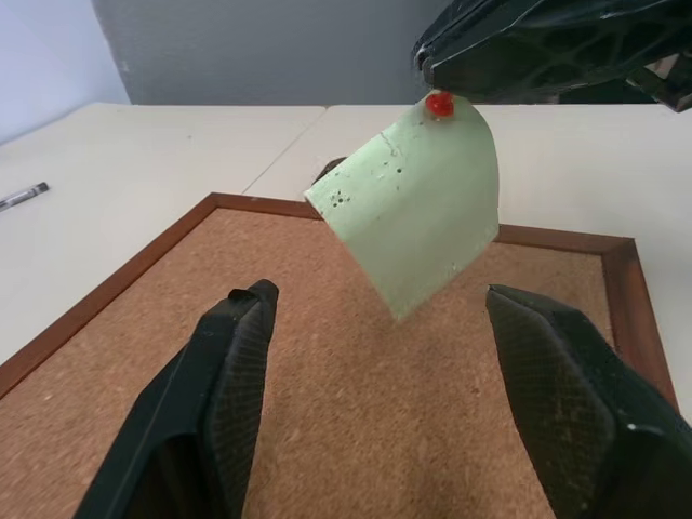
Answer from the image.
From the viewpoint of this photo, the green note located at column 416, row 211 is 0.120 m away.
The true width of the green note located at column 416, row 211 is 0.052 m.
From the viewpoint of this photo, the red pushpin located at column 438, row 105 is 0.114 m away.
